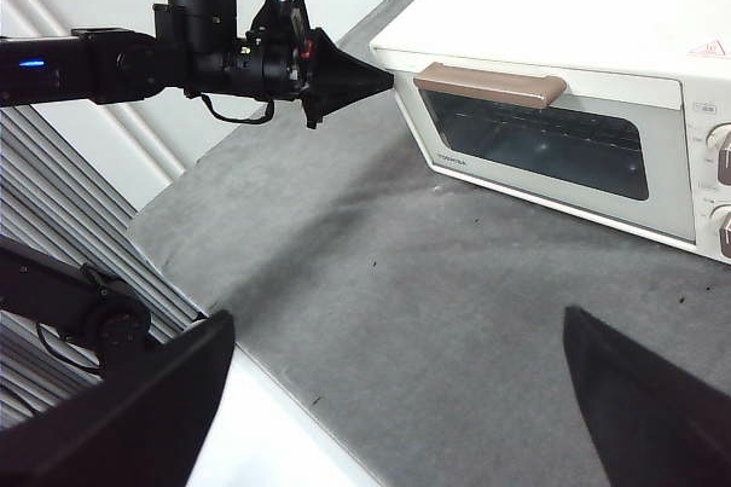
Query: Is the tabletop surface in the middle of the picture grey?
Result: Yes, it is grey
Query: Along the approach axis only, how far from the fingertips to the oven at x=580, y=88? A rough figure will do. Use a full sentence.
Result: Looking down the gripper's axis, the fingertips are behind the oven at x=580, y=88 by 29 centimetres.
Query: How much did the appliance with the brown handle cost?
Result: Can't tell from the photo
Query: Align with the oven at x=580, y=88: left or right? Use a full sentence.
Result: From the hand's current position, the oven at x=580, y=88 is to the right.
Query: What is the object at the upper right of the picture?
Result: A toaster oven
